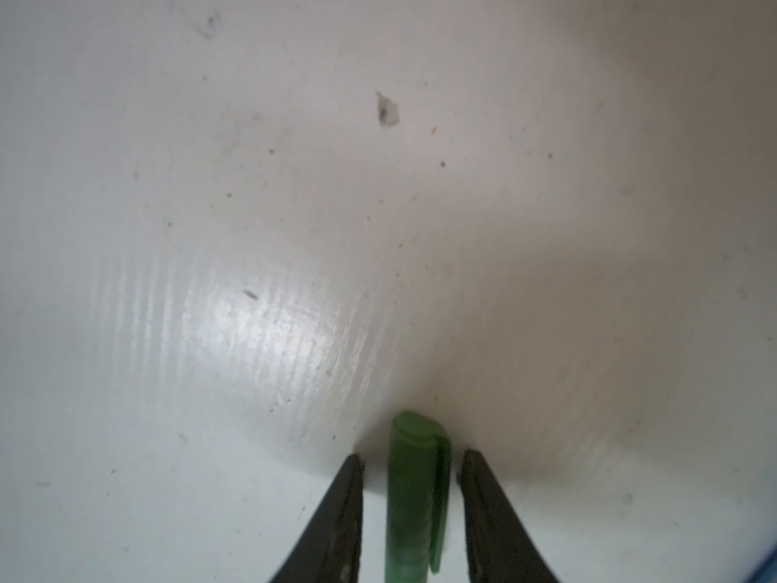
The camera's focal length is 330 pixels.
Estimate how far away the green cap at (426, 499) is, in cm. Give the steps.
Actual size ≈ 1.8 cm
Endpoints: (387, 498), (448, 500)
Size in pixels = √((448 - 387)² + (500 - 498)²) = 61 px
Depth = focal length × actual size / size in pixels = 330 × 1.8 / 61 = 9.7 cm
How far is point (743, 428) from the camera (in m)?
0.09
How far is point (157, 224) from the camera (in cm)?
7.6
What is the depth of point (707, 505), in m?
0.10
